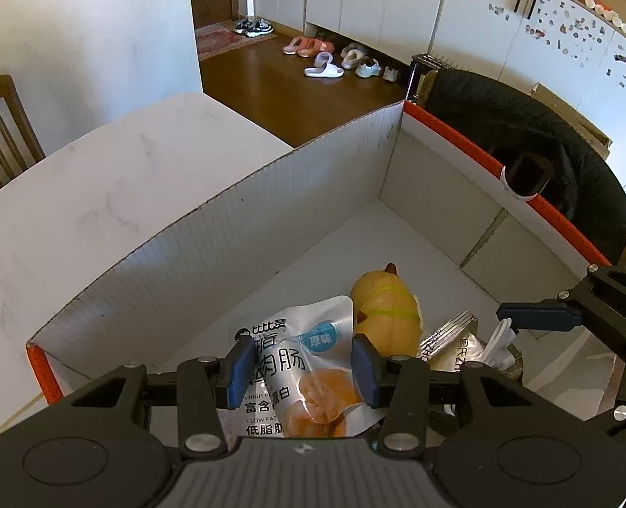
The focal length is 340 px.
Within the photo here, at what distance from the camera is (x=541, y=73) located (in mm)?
1119

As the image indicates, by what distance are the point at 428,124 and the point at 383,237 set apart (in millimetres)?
106

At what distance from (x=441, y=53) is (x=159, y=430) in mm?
1915

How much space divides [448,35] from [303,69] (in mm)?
937

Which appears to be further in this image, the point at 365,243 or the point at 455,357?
the point at 365,243

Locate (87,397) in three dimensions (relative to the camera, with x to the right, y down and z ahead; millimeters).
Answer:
(-60, 38, 70)

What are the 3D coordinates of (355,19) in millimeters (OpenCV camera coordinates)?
(275, -1455, 1716)

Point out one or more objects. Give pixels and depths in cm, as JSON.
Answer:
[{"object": "silver sausage snack packet", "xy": [301, 368], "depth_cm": 14.1}, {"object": "tan toy chick", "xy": [385, 318], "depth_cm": 19.4}, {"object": "white cardboard box", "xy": [216, 241], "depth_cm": 17.8}, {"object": "white marble table", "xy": [58, 214], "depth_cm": 28.0}, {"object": "black jacket", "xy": [532, 142], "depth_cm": 41.4}]

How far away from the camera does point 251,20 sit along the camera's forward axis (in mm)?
2204

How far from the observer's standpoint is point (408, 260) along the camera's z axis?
277 millimetres

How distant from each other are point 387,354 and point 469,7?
1.747 meters

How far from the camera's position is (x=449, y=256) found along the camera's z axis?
0.279m

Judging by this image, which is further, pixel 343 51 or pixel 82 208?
pixel 343 51

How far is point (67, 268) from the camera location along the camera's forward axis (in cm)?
24.9

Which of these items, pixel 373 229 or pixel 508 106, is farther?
pixel 508 106

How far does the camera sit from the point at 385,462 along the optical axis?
0.173ft

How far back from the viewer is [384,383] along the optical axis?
0.097 metres

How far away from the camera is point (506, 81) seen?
1.292 meters
